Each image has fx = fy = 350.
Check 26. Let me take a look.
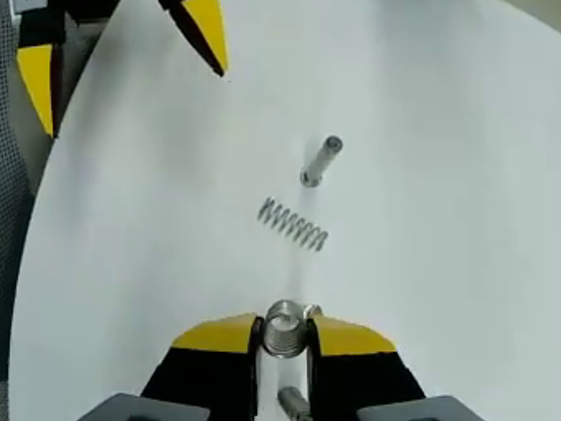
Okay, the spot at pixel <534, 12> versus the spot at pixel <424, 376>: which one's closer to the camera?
spot at pixel <424, 376>
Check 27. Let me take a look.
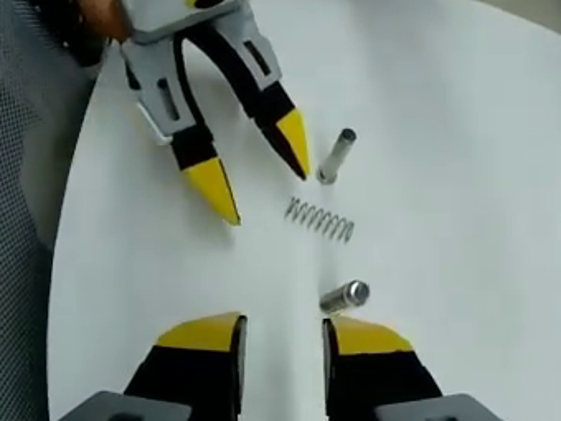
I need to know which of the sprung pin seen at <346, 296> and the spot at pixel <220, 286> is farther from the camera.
spot at pixel <220, 286>
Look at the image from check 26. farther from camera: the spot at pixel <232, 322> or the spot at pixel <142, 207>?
spot at pixel <142, 207>
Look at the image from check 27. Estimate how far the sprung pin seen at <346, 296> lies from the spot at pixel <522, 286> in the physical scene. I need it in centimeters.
20.3
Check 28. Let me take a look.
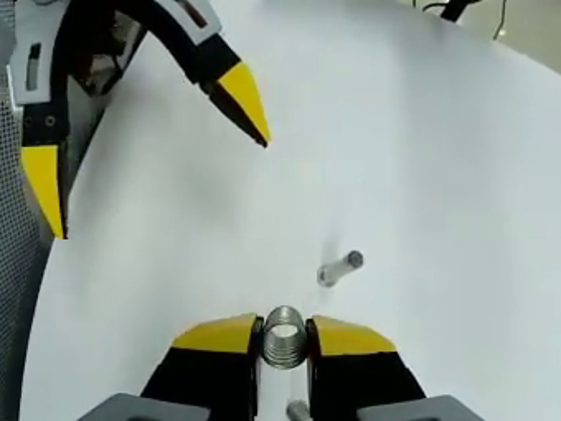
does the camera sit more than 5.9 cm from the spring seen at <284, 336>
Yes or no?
yes
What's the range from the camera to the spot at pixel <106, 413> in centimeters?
5.5
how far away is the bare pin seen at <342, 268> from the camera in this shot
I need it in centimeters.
21.3
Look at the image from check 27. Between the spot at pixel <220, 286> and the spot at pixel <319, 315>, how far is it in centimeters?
7.1
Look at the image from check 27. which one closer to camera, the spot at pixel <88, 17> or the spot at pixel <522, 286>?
spot at pixel <88, 17>
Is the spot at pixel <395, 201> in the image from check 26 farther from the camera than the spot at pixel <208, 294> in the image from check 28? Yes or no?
yes
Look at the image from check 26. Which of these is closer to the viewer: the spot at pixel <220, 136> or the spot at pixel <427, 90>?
spot at pixel <220, 136>
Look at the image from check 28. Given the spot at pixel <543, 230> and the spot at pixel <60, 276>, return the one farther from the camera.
spot at pixel <543, 230>
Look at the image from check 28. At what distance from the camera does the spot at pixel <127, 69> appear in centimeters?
29.5
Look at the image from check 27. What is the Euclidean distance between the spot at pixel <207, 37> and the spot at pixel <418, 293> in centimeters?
24.1
